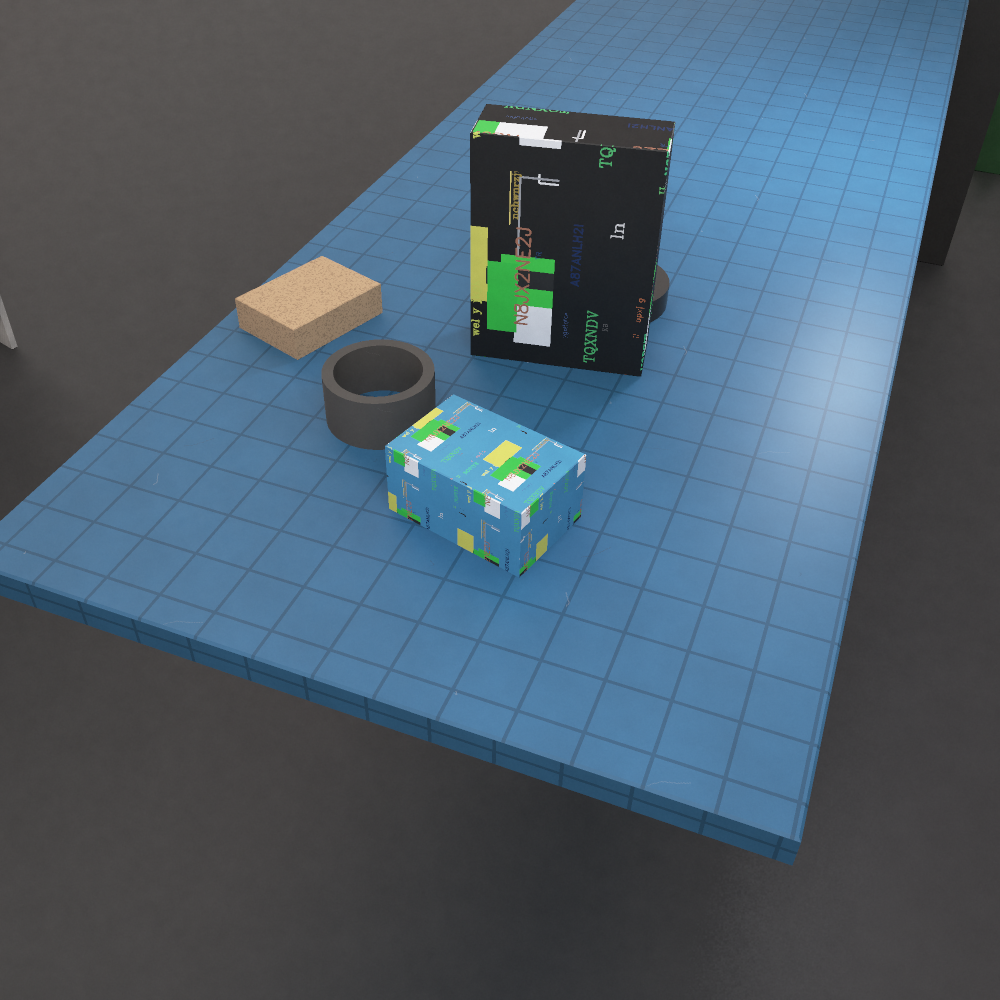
closer to viewer point <41, 787> vs the box seen at <565, 235>: the box seen at <565, 235>
d_depth(point <53, 231>, point <922, 583>): 91 cm
point <617, 284> z-depth: 93 cm
depth to point <678, 194>: 127 cm
point <572, 179> depth estimate: 88 cm
camera-to-point <355, 364> distance: 94 cm
est. distance point <678, 194> to the box seen at <565, 235>: 42 cm
